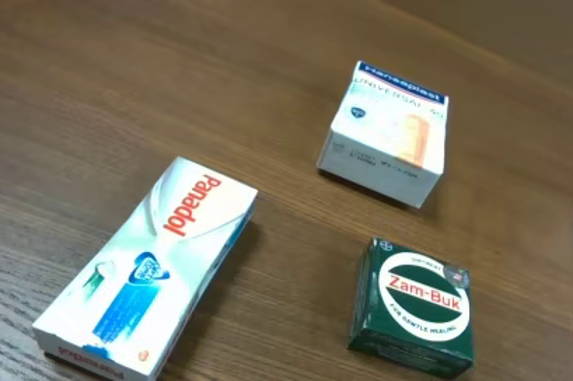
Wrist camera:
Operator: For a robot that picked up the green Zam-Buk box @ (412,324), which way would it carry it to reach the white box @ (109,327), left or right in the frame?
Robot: left
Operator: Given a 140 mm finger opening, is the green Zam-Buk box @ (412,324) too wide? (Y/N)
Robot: N
